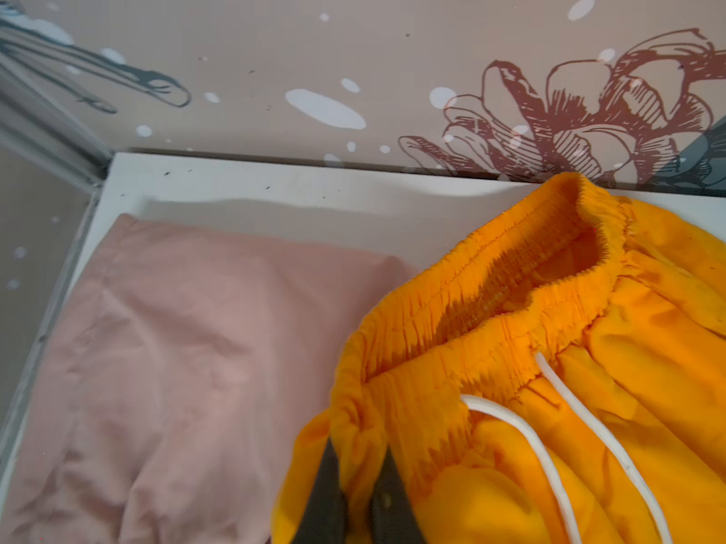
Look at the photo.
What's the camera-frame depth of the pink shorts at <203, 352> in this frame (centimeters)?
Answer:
20.1
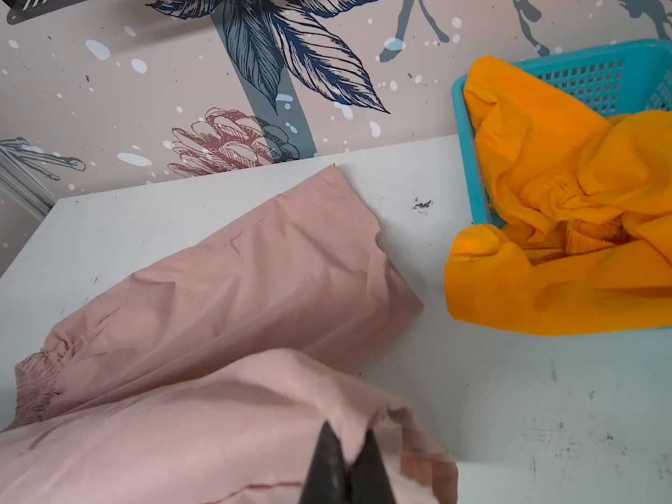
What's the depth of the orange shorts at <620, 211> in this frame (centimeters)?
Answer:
34.8
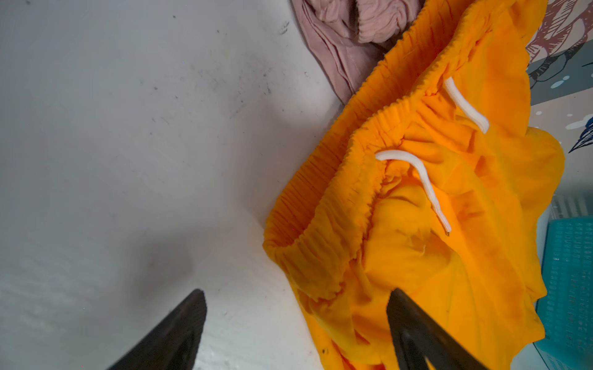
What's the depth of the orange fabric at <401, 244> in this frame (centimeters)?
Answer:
12.8
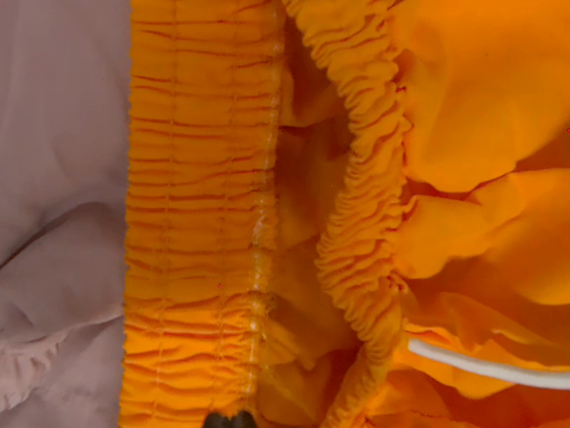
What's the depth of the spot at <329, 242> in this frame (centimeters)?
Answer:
12.6
